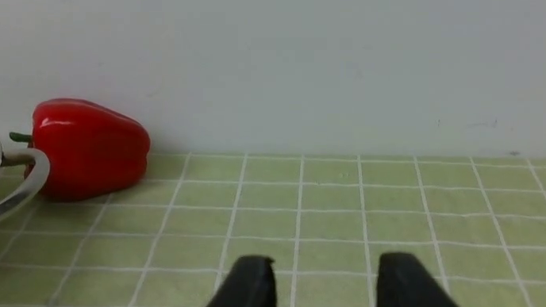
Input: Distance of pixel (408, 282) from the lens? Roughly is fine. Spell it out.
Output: ten centimetres
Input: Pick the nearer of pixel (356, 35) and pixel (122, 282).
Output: pixel (122, 282)
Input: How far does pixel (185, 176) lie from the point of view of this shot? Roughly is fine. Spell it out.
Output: sixty centimetres
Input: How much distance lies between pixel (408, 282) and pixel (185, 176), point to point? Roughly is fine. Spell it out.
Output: fifty-one centimetres
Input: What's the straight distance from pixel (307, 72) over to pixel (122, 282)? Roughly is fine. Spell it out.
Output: twenty-three centimetres
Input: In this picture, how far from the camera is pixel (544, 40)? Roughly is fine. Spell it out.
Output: fifty-seven centimetres
